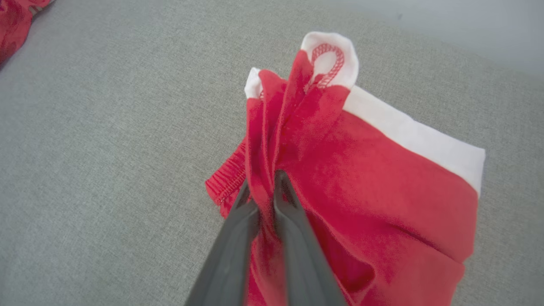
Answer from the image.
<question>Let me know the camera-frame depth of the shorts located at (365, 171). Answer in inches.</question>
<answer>5.6 in.</answer>
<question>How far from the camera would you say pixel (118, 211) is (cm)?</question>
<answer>That's 17.0 cm.</answer>
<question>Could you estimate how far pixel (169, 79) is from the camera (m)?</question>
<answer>It's 0.202 m away.</answer>
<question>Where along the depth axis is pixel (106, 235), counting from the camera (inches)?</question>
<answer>Roughly 6.6 in.</answer>
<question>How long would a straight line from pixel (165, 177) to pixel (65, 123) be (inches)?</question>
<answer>It's about 5.0 in.</answer>
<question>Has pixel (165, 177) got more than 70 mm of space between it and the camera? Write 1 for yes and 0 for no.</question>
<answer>1</answer>
